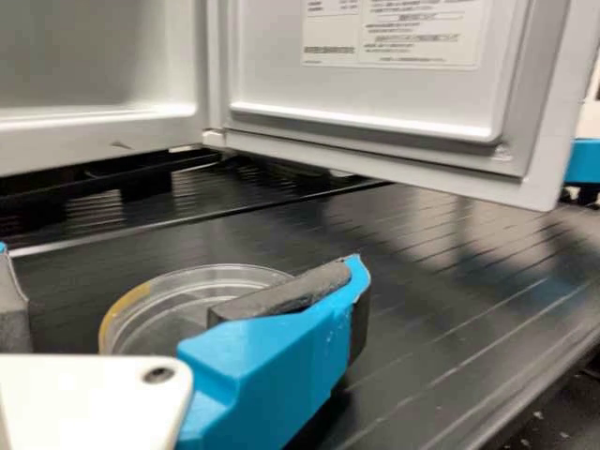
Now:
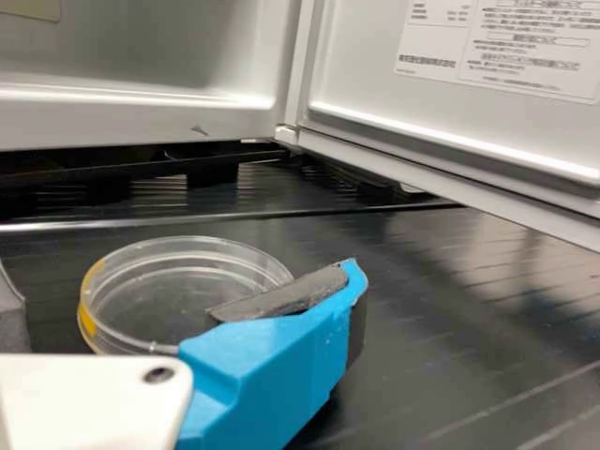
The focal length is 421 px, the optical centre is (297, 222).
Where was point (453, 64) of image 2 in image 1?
[352, 49]
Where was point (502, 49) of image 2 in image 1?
[391, 30]
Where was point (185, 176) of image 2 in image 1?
[118, 192]
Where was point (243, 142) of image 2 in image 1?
[172, 151]
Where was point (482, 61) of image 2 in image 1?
[376, 43]
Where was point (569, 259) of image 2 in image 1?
[486, 212]
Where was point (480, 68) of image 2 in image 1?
[376, 51]
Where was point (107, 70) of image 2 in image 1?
[21, 99]
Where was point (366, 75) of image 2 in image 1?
[278, 70]
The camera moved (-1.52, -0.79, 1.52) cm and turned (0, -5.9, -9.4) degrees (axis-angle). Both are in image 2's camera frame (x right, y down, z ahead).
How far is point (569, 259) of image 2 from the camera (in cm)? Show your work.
Match in image 1: (486, 212)
Lens distortion: small
Without the rotation = (486, 212) rotated by (0, 5.9, 9.4) degrees = (540, 248)
Parallax in x = 540 - 569 = -29 px
Pixels from centre = 540 - 297 = 243 px
Depth = (focal length · move right - pixels from centre · move ahead) / parallax = (421 · (-1.52) - 243 · 1.52) / (-29) = (-639.92 - 369.36) / (-29) = -1009.28 / (-29) = 34.8 cm
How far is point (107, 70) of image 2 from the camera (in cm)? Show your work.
Match in image 1: (21, 99)
Lens distortion: small
Without the rotation = (21, 99) rotated by (0, 5.9, 9.4) degrees = (101, 68)
Parallax in x = 101 - 107 = -6 px, too small to triangulate
Depth ≈ 58.1 cm
